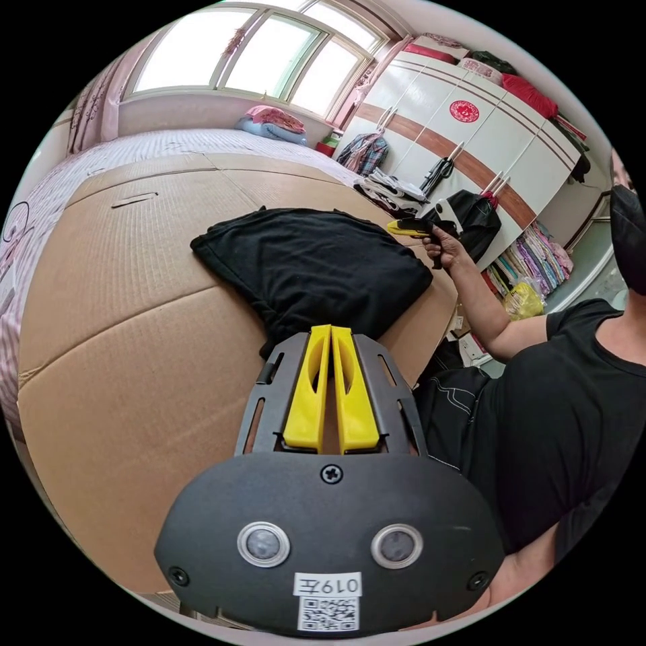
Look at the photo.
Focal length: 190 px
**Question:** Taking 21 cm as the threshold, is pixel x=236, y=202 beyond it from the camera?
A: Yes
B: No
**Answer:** A

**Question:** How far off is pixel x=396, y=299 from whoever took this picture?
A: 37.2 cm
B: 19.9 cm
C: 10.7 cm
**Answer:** A

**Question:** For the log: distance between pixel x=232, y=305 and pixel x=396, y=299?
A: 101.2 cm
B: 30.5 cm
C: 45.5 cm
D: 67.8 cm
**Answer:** B

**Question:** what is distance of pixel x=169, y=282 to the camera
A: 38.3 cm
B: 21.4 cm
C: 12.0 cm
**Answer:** B

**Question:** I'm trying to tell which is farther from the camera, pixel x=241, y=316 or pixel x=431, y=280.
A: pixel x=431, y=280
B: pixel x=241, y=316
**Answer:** A

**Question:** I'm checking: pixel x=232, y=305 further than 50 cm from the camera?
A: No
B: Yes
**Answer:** A

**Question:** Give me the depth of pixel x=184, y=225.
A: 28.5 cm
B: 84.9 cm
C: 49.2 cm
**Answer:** A

